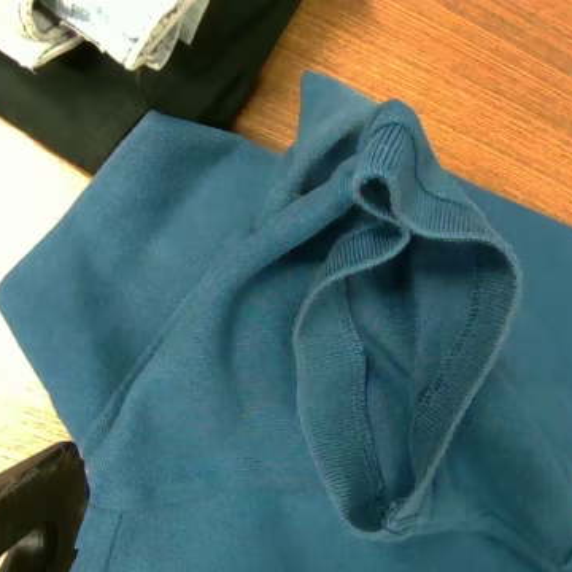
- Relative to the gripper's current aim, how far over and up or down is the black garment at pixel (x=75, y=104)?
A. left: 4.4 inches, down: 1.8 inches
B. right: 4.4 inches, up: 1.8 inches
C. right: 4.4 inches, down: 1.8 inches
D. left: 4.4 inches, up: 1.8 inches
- D
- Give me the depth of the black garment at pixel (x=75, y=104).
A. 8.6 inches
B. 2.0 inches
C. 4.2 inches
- A
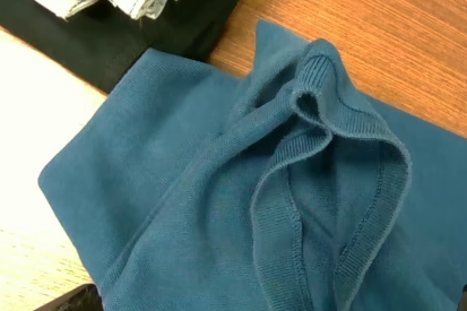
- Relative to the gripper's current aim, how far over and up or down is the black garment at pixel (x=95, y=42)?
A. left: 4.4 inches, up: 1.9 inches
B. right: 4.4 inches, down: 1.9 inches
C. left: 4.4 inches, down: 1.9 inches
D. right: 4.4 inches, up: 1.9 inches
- A
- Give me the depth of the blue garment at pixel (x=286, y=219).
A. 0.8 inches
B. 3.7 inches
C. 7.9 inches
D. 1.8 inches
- C
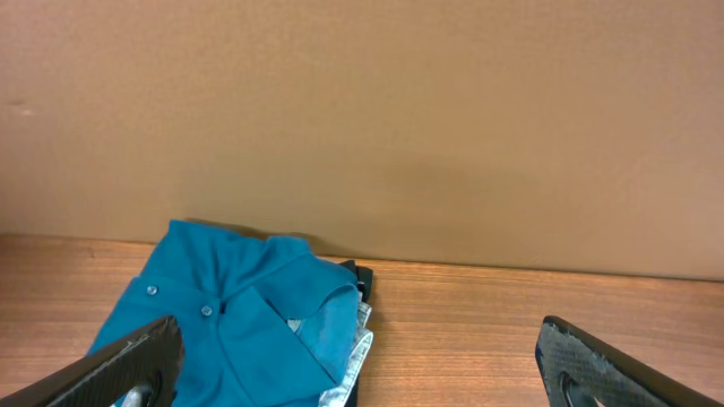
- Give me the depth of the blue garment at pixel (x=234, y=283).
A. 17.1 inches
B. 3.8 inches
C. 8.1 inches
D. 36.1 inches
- A
